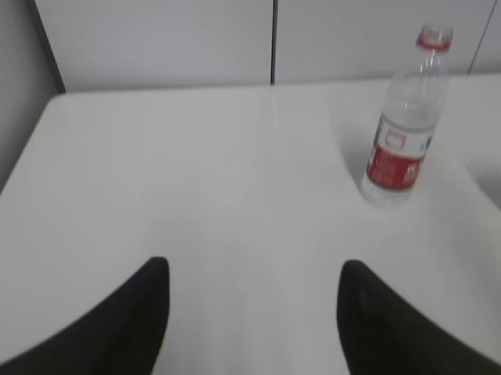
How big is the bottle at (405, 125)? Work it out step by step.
Actual span: about 21.6 cm
Edge pixels: (377, 205), (440, 26)
Span in pixels = sqrt((440 - 377)^2 + (205 - 26)^2) = 190 px
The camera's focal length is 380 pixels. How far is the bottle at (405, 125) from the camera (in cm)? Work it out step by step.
Distance = focal length * actual span / span in pixels = 380 * 21.6 / 190 = 43.2 cm
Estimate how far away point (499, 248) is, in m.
0.443
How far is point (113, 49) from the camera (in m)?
0.664
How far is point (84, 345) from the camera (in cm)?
7.3
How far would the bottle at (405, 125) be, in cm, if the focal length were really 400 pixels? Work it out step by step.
Distance = focal length * actual span / span in pixels = 400 * 21.6 / 190 = 45.5 cm
